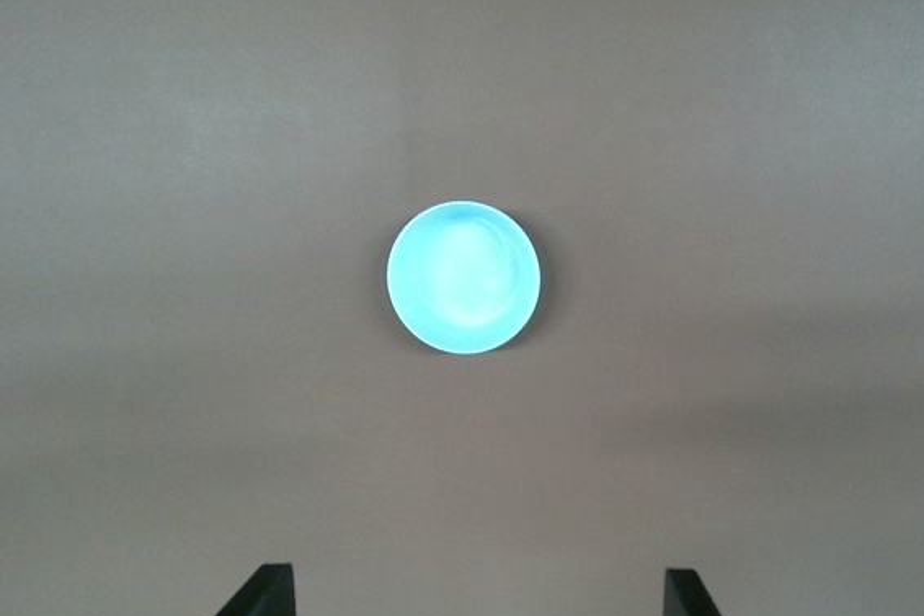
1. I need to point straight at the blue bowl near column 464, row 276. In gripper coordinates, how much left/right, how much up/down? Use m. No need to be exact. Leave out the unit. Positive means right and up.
(-0.04, 0.08)
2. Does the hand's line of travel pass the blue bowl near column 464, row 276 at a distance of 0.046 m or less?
no
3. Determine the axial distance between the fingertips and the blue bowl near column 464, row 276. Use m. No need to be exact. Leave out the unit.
0.38
